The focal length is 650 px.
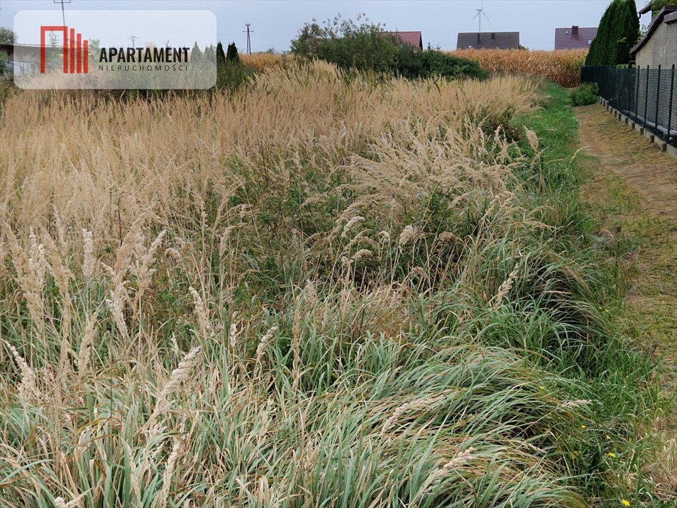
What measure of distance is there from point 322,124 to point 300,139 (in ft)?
1.59

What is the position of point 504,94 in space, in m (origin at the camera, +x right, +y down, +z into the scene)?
(3.15, -3.03, 12.37)

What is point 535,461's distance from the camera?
2.53 metres

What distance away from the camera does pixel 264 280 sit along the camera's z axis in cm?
394

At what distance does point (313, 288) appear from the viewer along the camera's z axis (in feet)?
10.8

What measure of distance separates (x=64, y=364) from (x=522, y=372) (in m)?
1.90

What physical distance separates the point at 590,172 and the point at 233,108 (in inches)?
195

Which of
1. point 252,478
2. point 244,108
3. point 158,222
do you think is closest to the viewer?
point 252,478

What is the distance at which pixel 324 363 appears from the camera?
2.84 meters

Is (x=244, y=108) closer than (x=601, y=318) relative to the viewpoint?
No

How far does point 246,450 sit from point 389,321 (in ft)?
4.54

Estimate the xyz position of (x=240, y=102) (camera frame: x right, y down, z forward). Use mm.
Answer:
(-1421, -2210, 9508)

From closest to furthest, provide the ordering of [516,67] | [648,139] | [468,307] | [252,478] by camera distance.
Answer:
[252,478] < [468,307] < [648,139] < [516,67]

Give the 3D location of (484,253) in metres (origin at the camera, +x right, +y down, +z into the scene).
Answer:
(0.93, -0.01, 4.18)

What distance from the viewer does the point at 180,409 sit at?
2.15 meters

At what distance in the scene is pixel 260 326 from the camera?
10.4 feet

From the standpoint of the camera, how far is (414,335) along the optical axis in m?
3.27

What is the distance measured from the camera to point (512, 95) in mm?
13359

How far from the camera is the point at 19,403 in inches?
95.0

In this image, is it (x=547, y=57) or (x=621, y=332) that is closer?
(x=621, y=332)

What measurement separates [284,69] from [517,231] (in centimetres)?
1126

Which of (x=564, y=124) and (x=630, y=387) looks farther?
(x=564, y=124)

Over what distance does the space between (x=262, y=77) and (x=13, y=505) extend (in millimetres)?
12595
